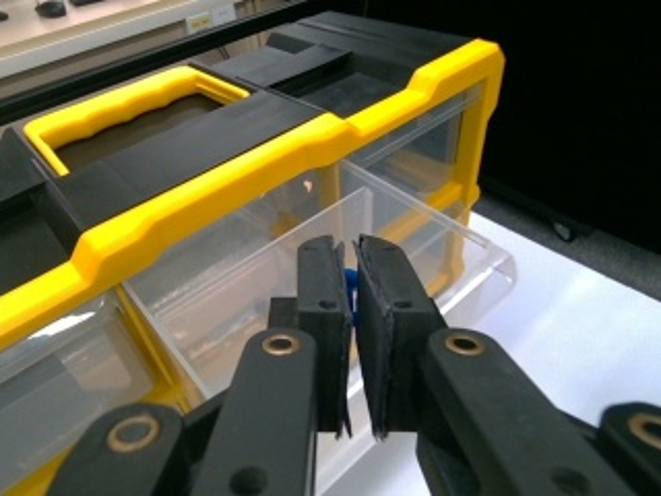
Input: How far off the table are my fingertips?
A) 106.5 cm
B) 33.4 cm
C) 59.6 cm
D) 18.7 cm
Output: B)
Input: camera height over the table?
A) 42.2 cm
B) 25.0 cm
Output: A)
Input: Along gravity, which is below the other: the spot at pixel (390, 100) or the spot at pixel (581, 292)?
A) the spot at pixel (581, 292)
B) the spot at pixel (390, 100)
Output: A)
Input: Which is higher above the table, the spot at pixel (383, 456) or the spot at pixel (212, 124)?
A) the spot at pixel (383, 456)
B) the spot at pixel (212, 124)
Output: B)
